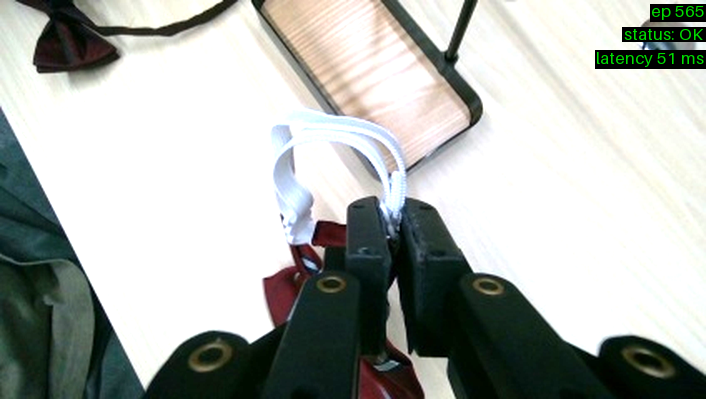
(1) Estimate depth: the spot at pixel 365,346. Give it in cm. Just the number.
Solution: 7.8
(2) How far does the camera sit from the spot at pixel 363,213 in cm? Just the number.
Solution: 10.1
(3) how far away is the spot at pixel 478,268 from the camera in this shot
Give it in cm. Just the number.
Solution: 28.3
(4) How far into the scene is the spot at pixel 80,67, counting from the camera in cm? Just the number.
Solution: 29.8
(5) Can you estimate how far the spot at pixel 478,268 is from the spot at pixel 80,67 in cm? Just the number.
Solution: 36.3
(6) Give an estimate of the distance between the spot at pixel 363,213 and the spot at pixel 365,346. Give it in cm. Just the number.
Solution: 3.6
